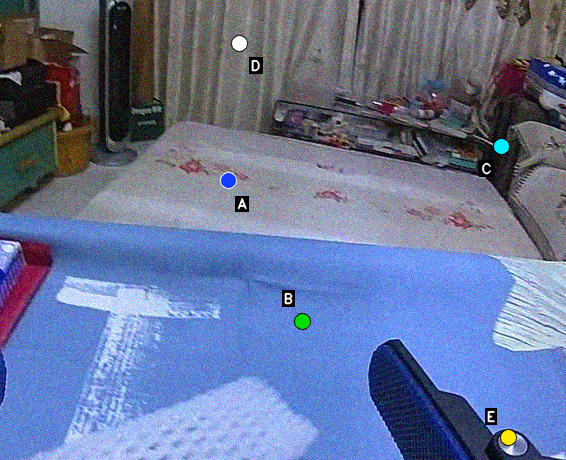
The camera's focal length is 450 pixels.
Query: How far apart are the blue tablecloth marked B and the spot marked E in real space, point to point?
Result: ~0.8 feet
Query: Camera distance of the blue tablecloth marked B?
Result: ~1.0 feet
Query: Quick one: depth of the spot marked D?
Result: ~8.2 feet
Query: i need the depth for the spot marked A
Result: ~5.9 feet
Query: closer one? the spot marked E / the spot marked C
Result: the spot marked E
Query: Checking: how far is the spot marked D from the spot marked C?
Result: ~5.3 feet
